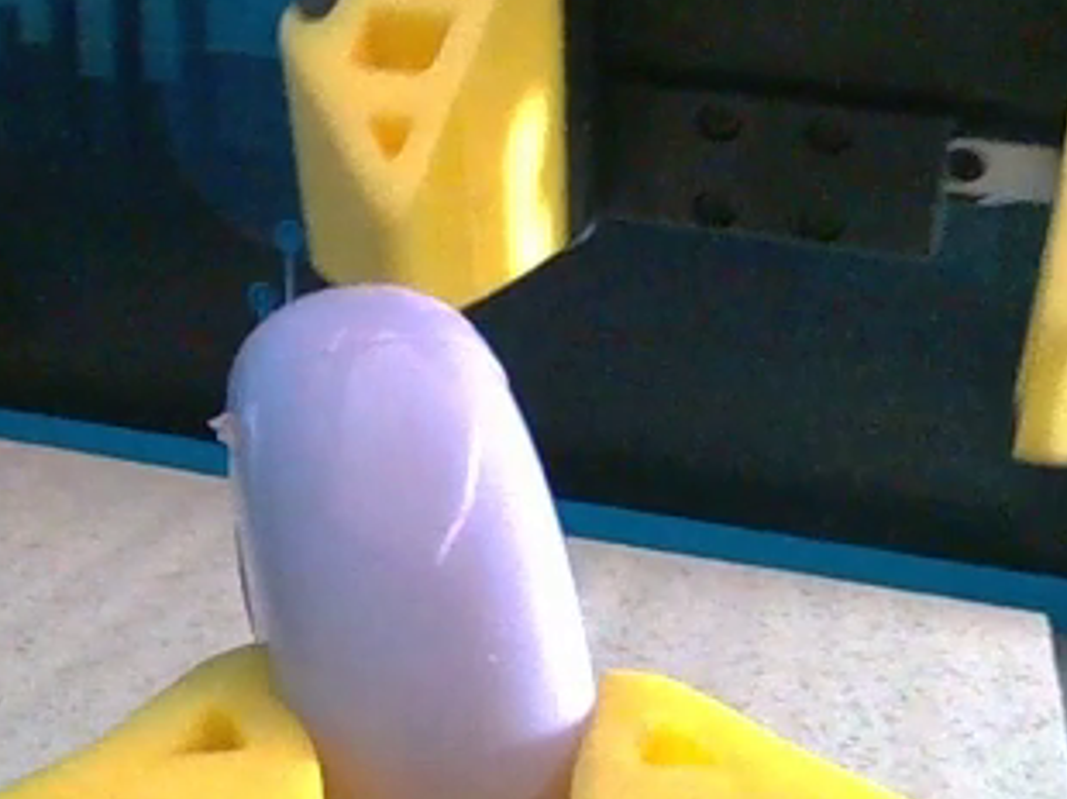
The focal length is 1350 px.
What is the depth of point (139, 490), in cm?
73.8
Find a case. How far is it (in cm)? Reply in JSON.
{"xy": [404, 628], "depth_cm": 7.9}
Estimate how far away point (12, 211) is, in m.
0.843
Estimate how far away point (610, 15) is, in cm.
19.9
